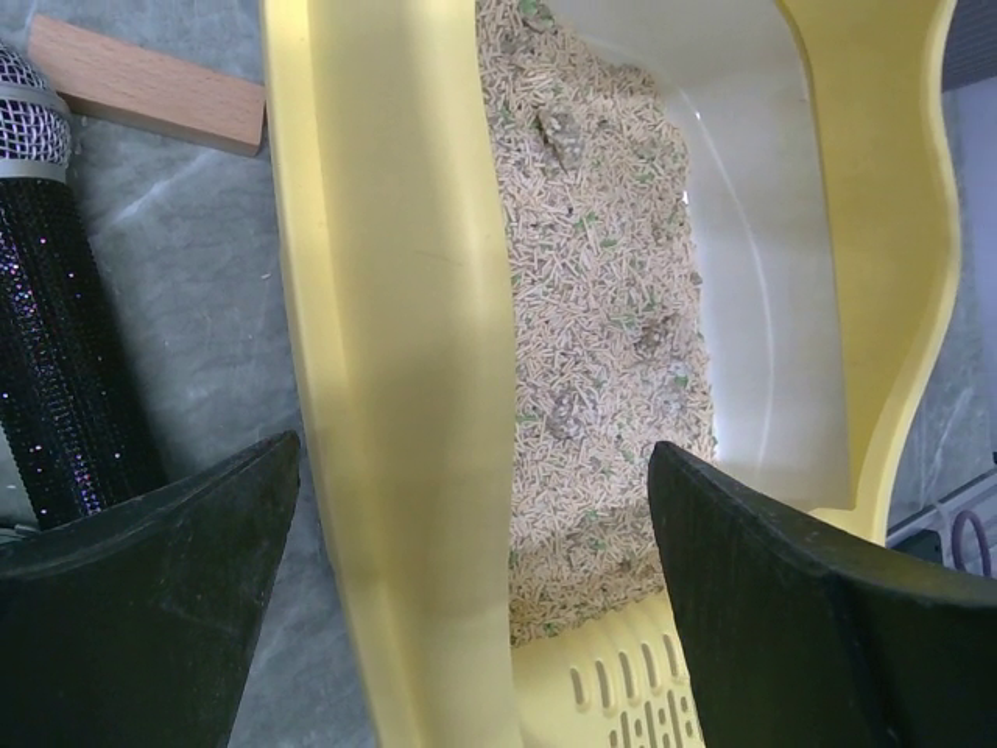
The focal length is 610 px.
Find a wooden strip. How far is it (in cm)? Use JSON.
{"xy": [116, 81], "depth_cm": 21.6}
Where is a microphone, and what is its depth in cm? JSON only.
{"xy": [78, 432], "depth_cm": 18.8}
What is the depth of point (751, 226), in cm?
35.1
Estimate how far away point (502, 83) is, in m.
0.293
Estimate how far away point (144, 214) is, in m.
0.231
